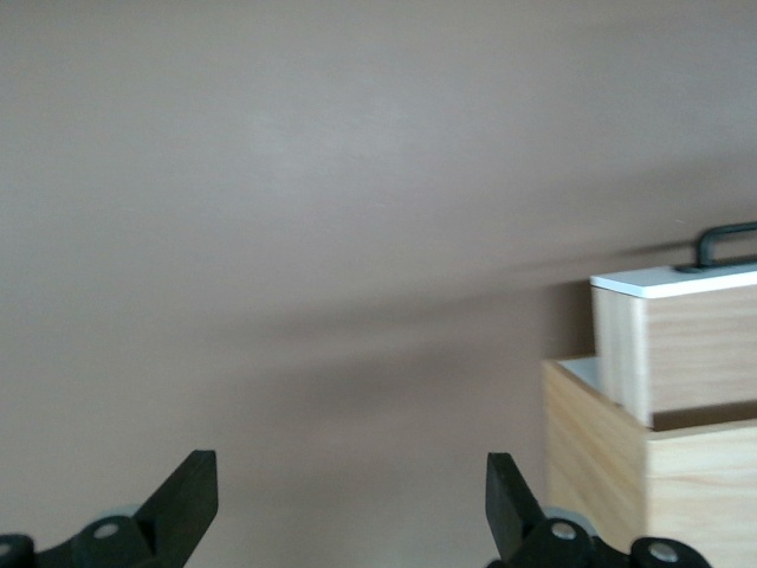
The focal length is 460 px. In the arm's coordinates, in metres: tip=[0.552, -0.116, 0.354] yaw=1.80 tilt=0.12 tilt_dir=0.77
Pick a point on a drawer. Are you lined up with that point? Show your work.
Drawer: at (698, 344)
Where the gripper would land: (352, 283)
Error right in the image: about 0.296 m
Error up in the image: about -0.036 m
Image right, in the arm's axes = (cos(yaw), sin(yaw)) = (cos(1.80), sin(1.80)) = (-0.227, 0.974)
Image up, in the arm's axes = (-sin(yaw), cos(yaw)) = (-0.974, -0.227)
Move = error right * image right + error up * image up = 0.296 * (-0.227, 0.974) + (-0.036) * (-0.974, -0.227) = (-0.032, 0.296) m
Goal = tip + move = (0.552, -0.116) + (-0.032, 0.296) = (0.520, 0.180) m
Distance to move = sqrt((-0.032)^2 + 0.296^2) = 0.298 m
Lined up (within 0.02 m)? 0.298 >= 0.02, so no
